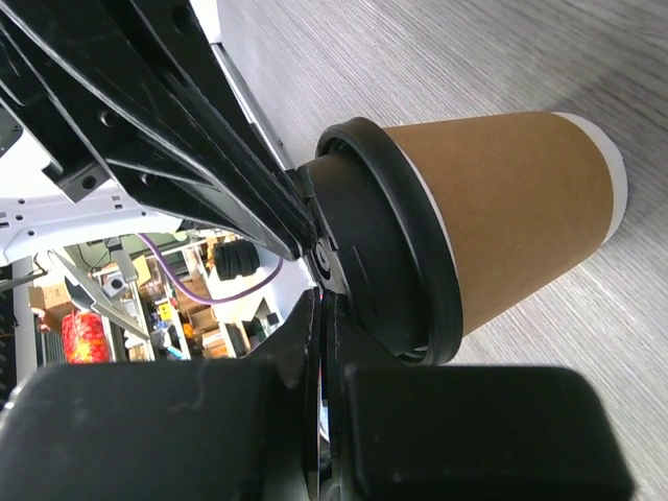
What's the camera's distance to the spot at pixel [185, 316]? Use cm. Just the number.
386.6
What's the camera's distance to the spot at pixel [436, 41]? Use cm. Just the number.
21.0
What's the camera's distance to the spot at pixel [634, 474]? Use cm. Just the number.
18.3
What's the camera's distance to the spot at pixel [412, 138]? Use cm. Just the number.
12.0
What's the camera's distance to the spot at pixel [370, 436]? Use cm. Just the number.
3.1
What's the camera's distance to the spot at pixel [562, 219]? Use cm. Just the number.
12.6
